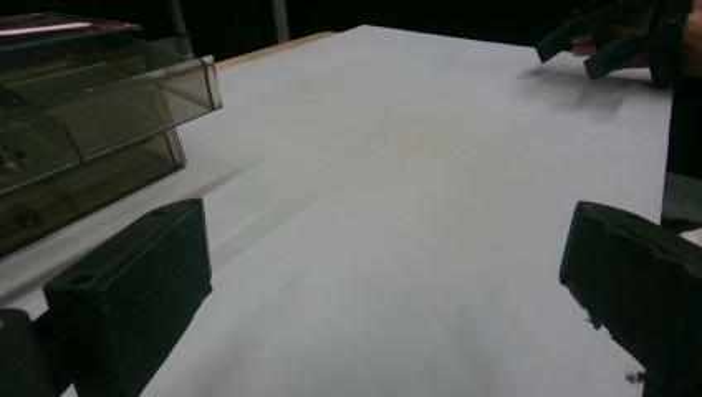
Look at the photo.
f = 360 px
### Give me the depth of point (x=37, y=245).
Point (x=37, y=245) lies at roughly 219 mm from the camera.

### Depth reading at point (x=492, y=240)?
The estimated depth of point (x=492, y=240) from the camera is 218 mm.

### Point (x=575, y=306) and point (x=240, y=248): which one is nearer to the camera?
When point (x=575, y=306) and point (x=240, y=248) are compared by distance to the camera, the closer is point (x=575, y=306).

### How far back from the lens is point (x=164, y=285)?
Along the camera's viewing axis, point (x=164, y=285) is 75 mm out.

